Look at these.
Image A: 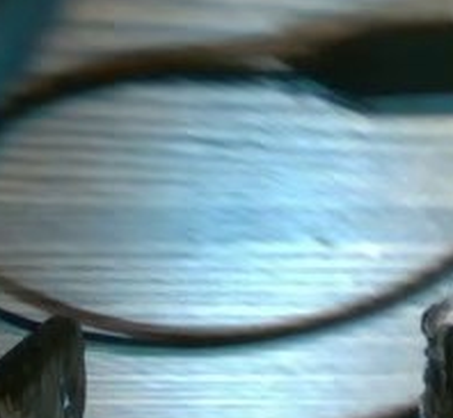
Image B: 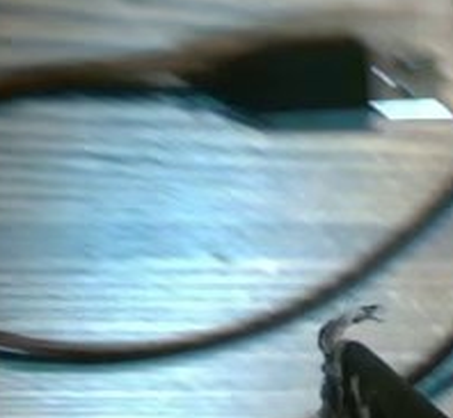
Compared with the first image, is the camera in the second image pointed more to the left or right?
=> right
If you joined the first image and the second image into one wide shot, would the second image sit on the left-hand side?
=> no
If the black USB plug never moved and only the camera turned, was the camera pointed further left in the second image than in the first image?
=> no
